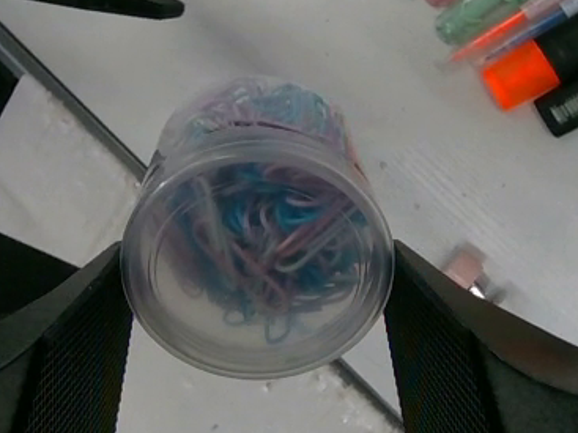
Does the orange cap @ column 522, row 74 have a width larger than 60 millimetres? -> No.
